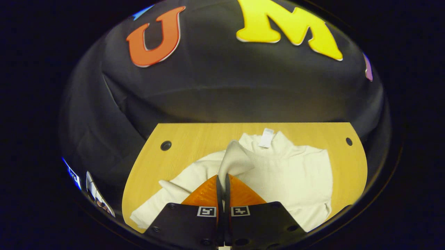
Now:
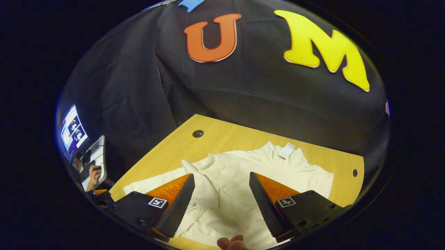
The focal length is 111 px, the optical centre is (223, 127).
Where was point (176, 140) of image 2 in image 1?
[147, 159]
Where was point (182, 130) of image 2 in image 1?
[149, 146]
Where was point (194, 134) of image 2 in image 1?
[162, 147]
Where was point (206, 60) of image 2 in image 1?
[151, 63]
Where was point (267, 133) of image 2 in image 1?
[238, 124]
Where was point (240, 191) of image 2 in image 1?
hidden
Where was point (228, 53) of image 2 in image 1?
[173, 49]
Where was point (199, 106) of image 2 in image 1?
[158, 113]
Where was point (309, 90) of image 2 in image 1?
[274, 68]
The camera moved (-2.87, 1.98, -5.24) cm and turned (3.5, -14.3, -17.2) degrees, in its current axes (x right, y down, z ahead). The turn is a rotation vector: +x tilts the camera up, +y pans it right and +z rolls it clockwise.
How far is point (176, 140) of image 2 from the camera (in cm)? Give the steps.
Match in image 1: (147, 159)
Lens distortion: too large to triangulate
Estimated depth ≈ 48.1 cm
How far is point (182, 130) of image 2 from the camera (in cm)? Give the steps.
Match in image 1: (149, 146)
Lens distortion: too large to triangulate
Estimated depth ≈ 54.0 cm
